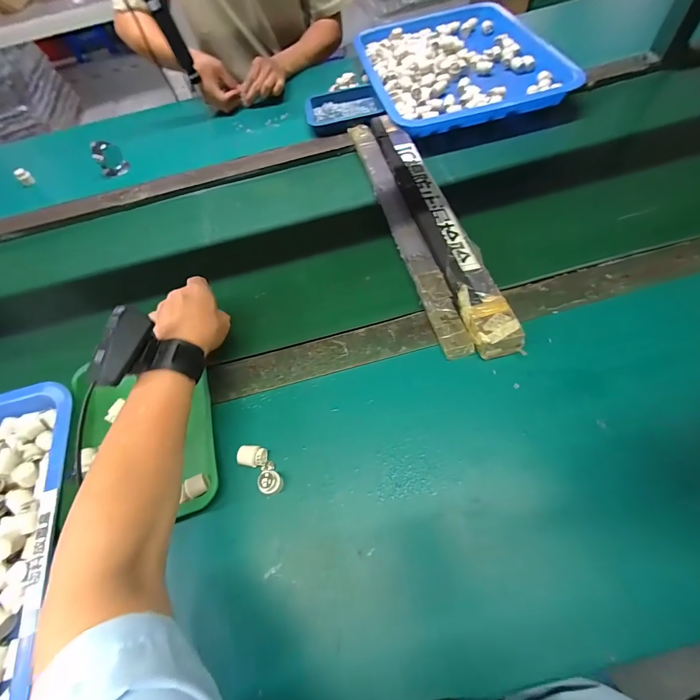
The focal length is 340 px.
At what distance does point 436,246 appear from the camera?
457mm

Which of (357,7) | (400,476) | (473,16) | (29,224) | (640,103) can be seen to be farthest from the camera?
(357,7)

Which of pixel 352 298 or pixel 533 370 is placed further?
pixel 352 298

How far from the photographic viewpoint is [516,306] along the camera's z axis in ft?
1.402

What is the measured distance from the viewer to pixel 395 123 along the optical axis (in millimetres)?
618

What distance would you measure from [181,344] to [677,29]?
1.005 metres

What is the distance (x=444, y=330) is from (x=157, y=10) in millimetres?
762

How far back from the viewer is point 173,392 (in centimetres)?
31.1

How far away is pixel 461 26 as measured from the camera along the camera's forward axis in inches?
31.75

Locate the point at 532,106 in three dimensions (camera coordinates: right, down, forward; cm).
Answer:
(32.7, -43.6, 61.6)

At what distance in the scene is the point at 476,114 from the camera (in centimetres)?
60.6

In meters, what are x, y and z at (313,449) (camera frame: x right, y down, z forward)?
(-0.040, 0.108, 0.373)

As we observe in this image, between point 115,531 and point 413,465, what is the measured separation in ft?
0.834

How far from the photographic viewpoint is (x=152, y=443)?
0.282m

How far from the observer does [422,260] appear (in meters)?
0.464

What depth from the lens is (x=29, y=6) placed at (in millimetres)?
1579

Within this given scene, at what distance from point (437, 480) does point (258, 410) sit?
211 millimetres

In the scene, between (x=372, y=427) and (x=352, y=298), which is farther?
(x=352, y=298)

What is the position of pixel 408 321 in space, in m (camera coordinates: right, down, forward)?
(0.075, -0.036, 0.437)

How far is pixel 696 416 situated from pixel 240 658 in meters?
0.438

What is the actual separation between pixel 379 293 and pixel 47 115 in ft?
8.231

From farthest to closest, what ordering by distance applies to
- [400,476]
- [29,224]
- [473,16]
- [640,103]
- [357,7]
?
[357,7] > [473,16] > [640,103] > [29,224] > [400,476]

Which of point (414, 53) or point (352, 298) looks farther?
point (414, 53)
